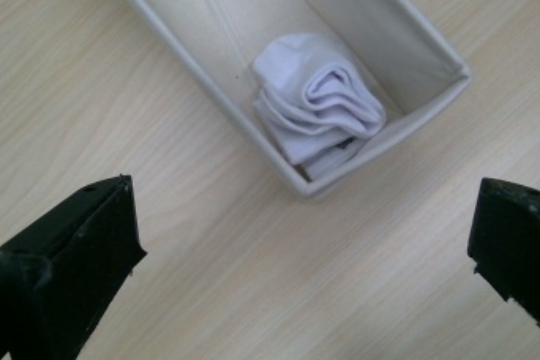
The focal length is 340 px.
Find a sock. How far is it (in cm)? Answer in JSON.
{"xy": [318, 100], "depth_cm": 18.5}
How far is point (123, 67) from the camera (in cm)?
28.8
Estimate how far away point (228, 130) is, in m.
0.274
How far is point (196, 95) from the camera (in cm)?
27.9
